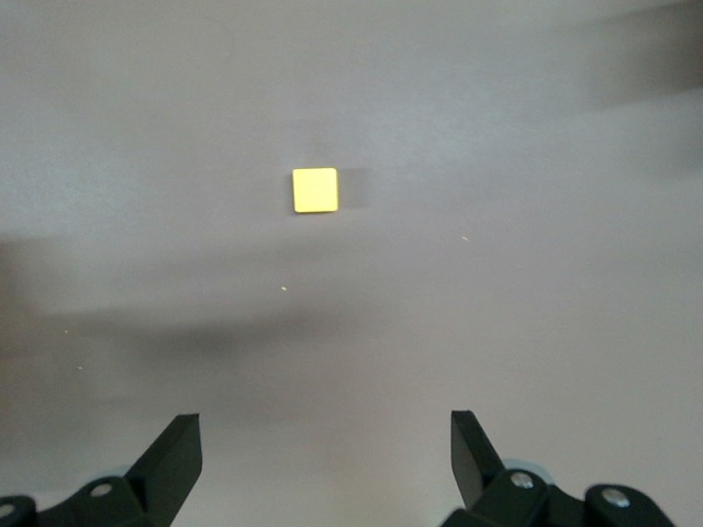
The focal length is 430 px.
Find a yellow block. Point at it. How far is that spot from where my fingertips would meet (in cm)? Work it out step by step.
Where the fingertips would meet: at (326, 419), depth ≈ 16.4 cm
Yellow block: at (313, 183), depth ≈ 50.3 cm
Forward = object depth - fingertip depth = 50.3 - 16.4 = 33.9 cm
Right of the fingertips ≈ -3.7 cm
Down from the fingertips ≈ -15.6 cm
Distance = √(forward² + right² + down²) = √(33.9² + (-3.7)² + (-15.6)²) = 37.5 cm
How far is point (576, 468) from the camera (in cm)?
60.5
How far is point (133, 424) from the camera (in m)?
0.60
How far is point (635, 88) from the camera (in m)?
0.51
